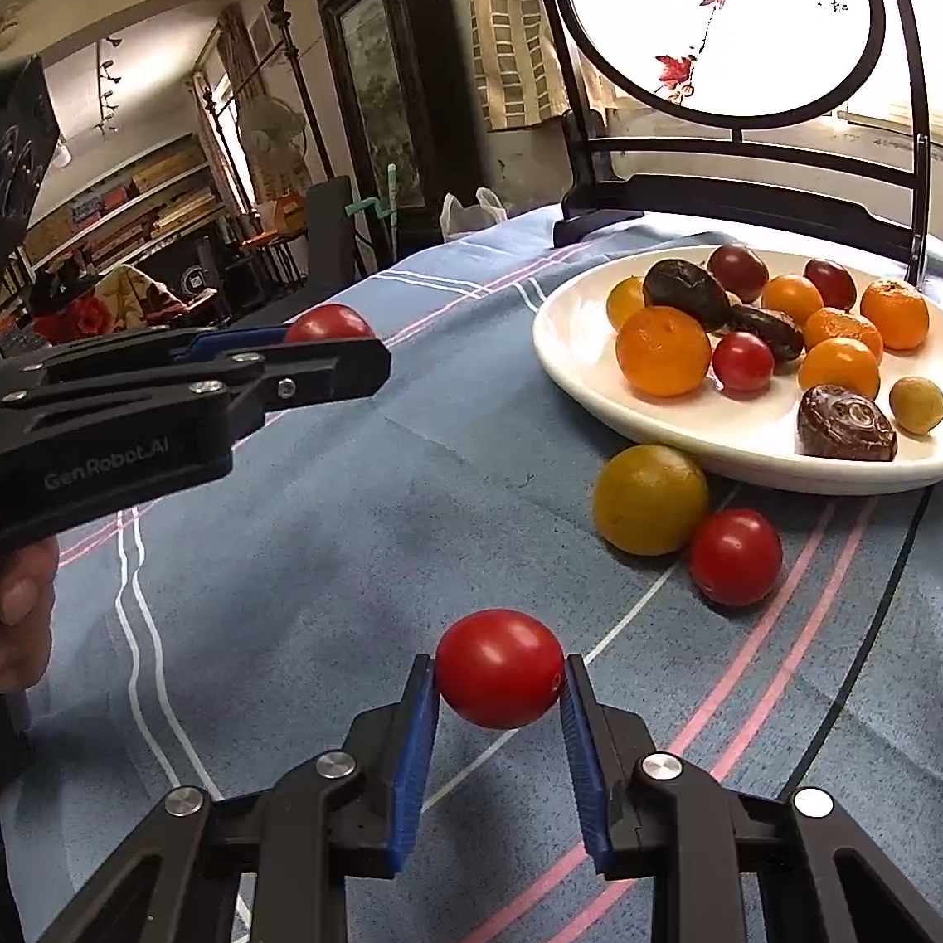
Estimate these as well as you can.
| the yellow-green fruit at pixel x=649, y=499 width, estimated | 4.0 cm |
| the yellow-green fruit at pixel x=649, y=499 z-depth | 15.3 cm |
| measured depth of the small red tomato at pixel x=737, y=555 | 13.8 cm |
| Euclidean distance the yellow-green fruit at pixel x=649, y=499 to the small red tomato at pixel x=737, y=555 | 3.2 cm |
